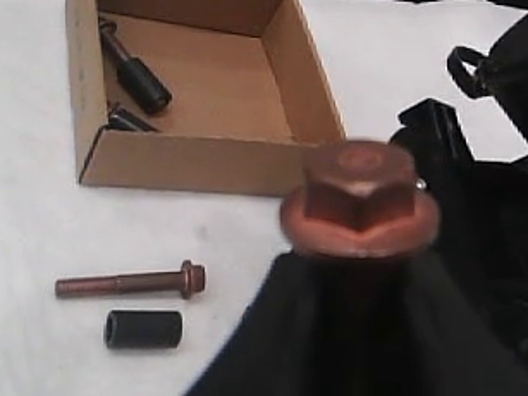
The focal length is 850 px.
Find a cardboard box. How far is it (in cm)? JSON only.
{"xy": [193, 160], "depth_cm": 47.1}
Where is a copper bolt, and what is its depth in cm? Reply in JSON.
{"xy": [358, 204], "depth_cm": 10.0}
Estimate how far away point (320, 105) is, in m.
0.54
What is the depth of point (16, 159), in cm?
45.6
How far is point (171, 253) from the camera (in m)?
0.46
